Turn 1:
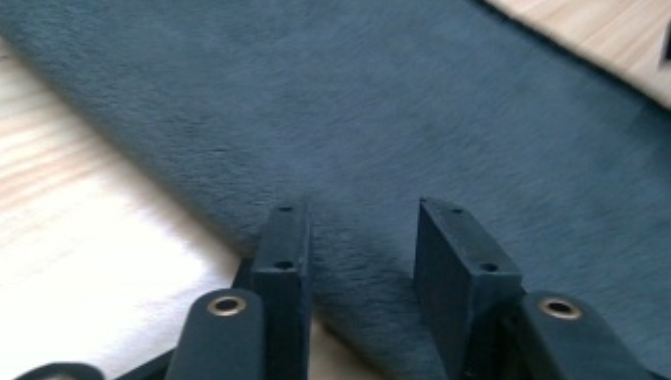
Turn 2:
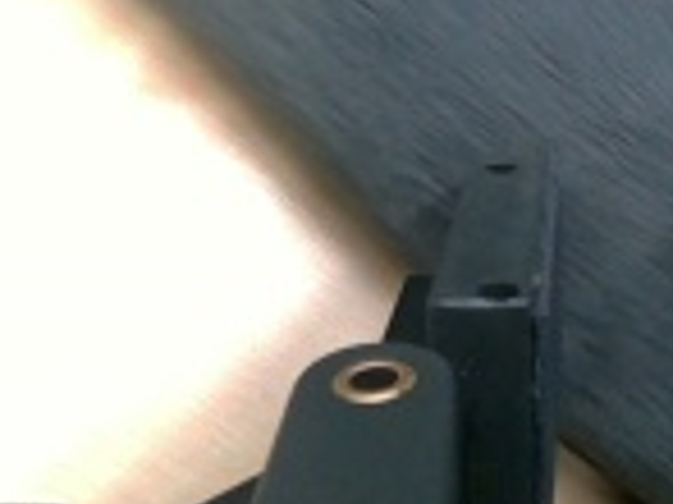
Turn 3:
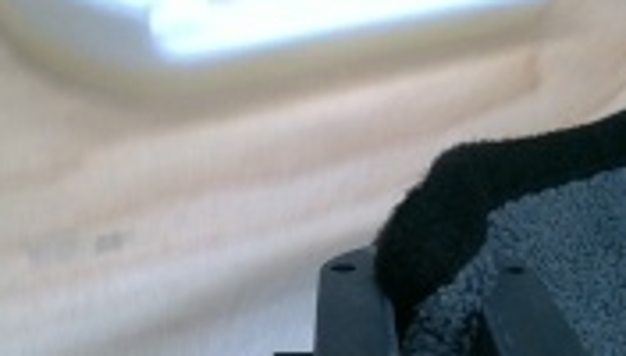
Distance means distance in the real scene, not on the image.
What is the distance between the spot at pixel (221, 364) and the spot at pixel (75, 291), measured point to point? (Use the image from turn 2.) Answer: About 18 mm.
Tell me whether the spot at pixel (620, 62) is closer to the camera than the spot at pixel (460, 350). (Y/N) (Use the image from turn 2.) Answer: N.
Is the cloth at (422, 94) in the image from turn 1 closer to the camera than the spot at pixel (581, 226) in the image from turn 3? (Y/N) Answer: N.
